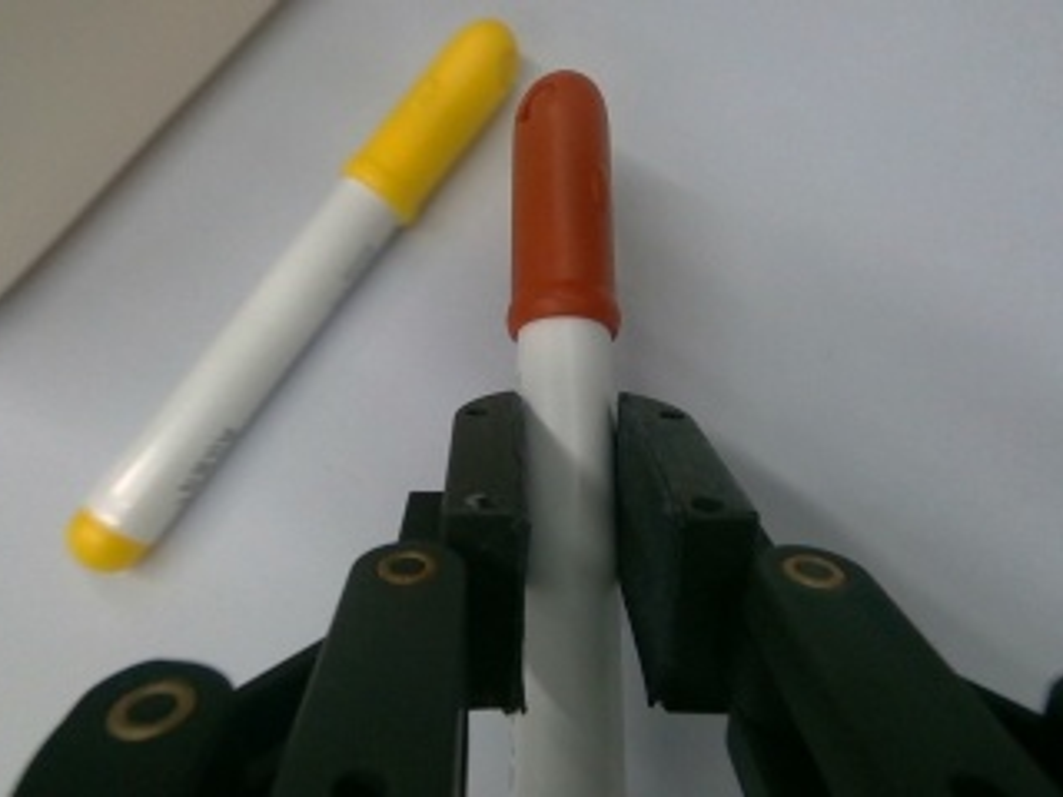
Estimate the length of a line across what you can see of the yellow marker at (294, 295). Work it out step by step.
Real span: about 1.4 cm
Edges: (268, 275), (325, 320)
Apparent span = sqrt((325 - 268)^2 + (320 - 275)^2) = 73 px
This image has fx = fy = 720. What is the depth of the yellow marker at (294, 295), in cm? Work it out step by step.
Depth = focal length * real span / apparent span = 720 * 1.4 / 73 = 13.8 cm
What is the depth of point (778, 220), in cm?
14.3
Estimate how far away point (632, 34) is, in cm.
16.1
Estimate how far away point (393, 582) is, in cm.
6.7
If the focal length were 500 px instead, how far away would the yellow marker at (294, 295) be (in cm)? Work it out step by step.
Depth = focal length * real span / apparent span = 500 * 1.4 / 73 = 9.6 cm
